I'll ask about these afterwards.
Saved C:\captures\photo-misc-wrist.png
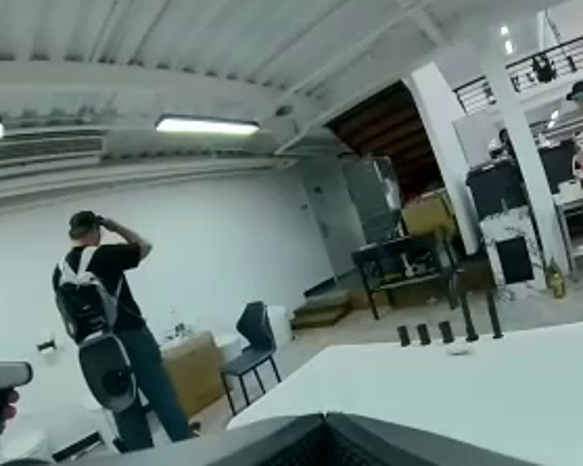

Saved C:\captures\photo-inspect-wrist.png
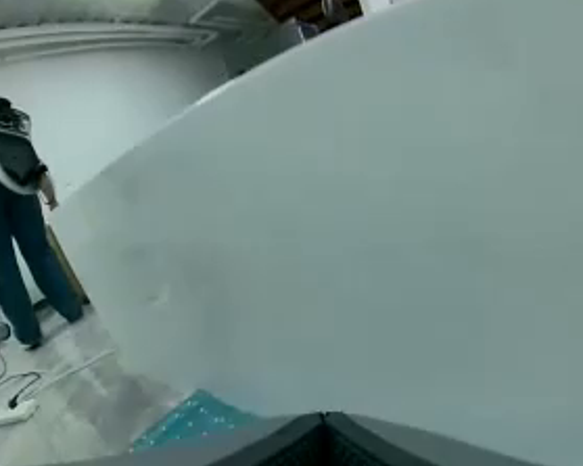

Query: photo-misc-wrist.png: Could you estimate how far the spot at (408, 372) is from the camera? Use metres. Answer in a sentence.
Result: The estimated depth of the spot at (408, 372) from the camera is 1.10 m.
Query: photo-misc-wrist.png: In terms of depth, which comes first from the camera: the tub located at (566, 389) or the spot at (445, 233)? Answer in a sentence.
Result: Of the tub located at (566, 389) and the spot at (445, 233), the lower depth value goes to the tub located at (566, 389).
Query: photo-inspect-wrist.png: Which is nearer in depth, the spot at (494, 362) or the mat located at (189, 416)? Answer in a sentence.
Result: Of the spot at (494, 362) and the mat located at (189, 416), the shallower in depth is the spot at (494, 362).
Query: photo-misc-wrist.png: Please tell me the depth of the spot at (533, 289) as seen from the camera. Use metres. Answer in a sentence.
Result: The camera is separated from the spot at (533, 289) by 2.39 m.
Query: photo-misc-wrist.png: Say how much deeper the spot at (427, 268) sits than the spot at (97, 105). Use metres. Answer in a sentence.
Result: Along the optical axis, the spot at (427, 268) lies beyond the spot at (97, 105) by 1.13 m.
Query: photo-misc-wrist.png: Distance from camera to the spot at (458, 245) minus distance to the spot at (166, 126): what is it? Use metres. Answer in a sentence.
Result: The spot at (458, 245) is farther from the camera than the spot at (166, 126) by 0.88 m.
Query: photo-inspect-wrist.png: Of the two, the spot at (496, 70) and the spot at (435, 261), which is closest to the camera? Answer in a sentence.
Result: For the spot at (496, 70) versus the spot at (435, 261), closer to the camera is the spot at (496, 70).
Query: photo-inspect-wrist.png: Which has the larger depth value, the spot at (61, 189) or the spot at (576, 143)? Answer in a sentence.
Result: Of the spot at (61, 189) and the spot at (576, 143), the one with the larger depth is the spot at (61, 189).
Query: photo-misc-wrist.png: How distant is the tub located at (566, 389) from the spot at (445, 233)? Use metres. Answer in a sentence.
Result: Between the spot at (445, 233) and the tub located at (566, 389), the distance is 3.02 m.
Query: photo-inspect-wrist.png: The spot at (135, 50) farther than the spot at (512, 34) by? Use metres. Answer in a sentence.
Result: From the viewpoint, the spot at (135, 50) is farther than the spot at (512, 34) by approximately 3.77 m.
